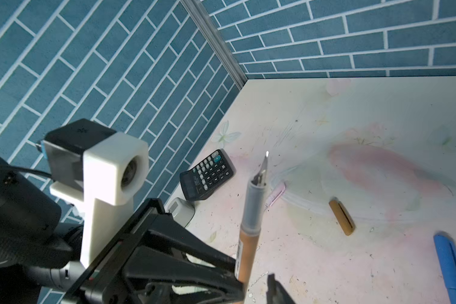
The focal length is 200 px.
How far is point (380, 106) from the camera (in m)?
0.389
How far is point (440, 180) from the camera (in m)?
0.290
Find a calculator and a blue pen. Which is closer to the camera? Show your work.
Calculator: pixel (201, 180), depth ≈ 57.2 cm
Blue pen: pixel (451, 267), depth ≈ 24.2 cm
Comparison: 24.2 < 57.2
Closer: blue pen
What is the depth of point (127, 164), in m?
0.108
